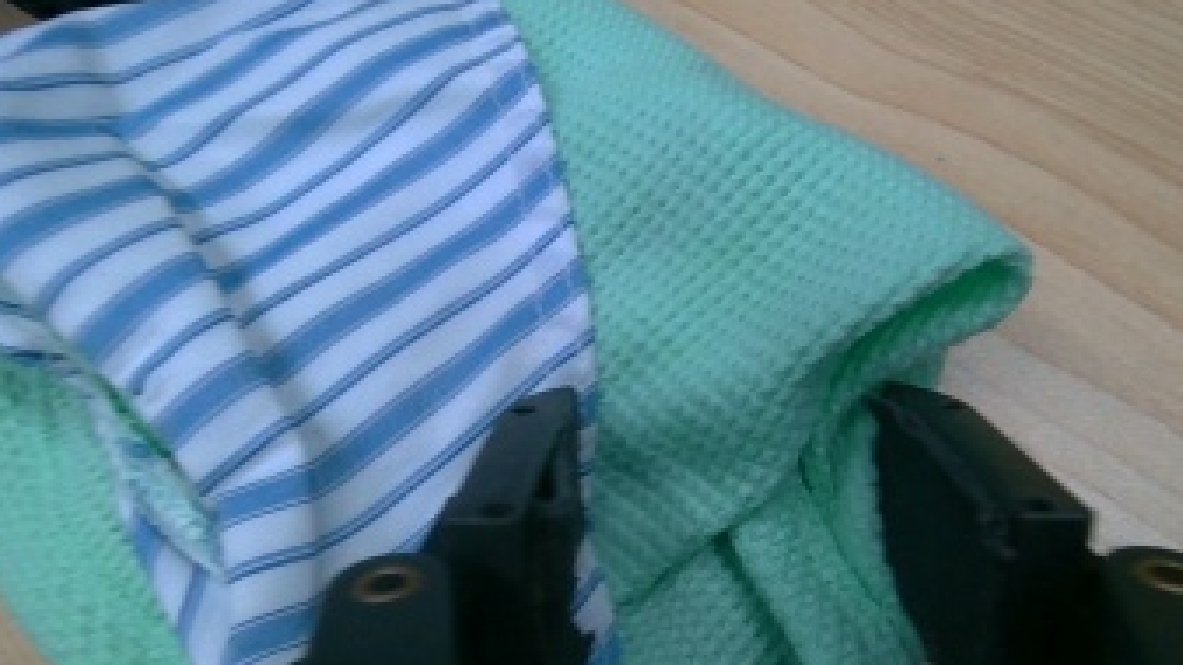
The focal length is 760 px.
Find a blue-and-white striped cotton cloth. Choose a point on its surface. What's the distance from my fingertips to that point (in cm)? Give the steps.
Where the fingertips would meet: at (723, 439), depth ≈ 11.2 cm
Blue-and-white striped cotton cloth: at (250, 215), depth ≈ 11.0 cm
Forward = object depth - fingertip depth = 11.0 - 11.2 = -0.2 cm
Right of the fingertips ≈ -6.9 cm
Down from the fingertips ≈ -3.3 cm
Straight-line distance = √(forward² + right² + down²) = √((-0.2)² + (-6.9)² + (-3.3)²) = 7.7 cm
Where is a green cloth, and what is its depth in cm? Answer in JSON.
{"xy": [796, 267], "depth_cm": 9.8}
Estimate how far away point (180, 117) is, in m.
0.114
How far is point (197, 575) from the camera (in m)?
0.097
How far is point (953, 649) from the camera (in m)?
0.073
